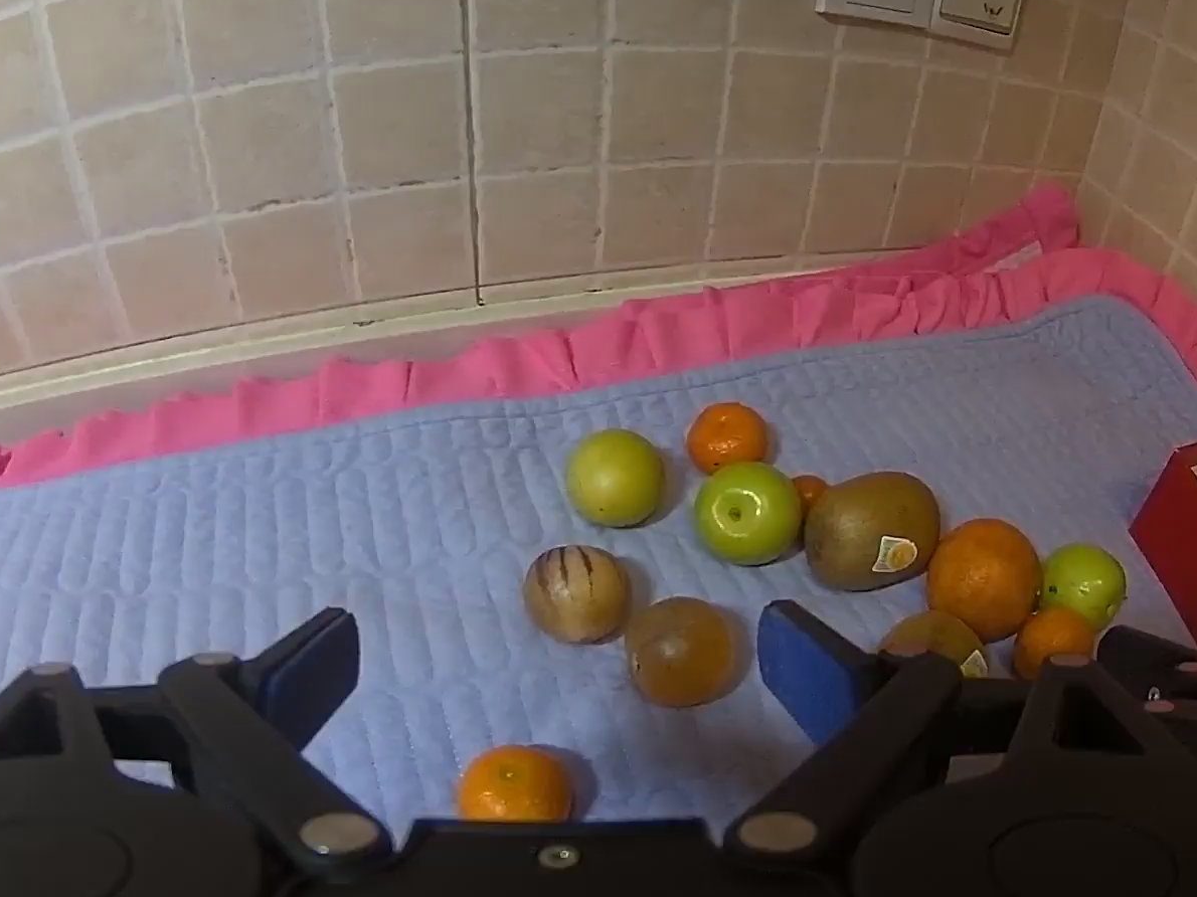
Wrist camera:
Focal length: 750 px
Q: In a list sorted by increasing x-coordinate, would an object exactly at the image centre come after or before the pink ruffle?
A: before
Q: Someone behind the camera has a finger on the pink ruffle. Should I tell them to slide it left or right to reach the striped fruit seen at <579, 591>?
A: left
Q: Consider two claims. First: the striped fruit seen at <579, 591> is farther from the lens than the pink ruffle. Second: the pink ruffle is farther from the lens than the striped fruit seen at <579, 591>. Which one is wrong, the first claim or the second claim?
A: the first claim
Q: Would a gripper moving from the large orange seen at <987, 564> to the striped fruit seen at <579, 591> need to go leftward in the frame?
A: yes
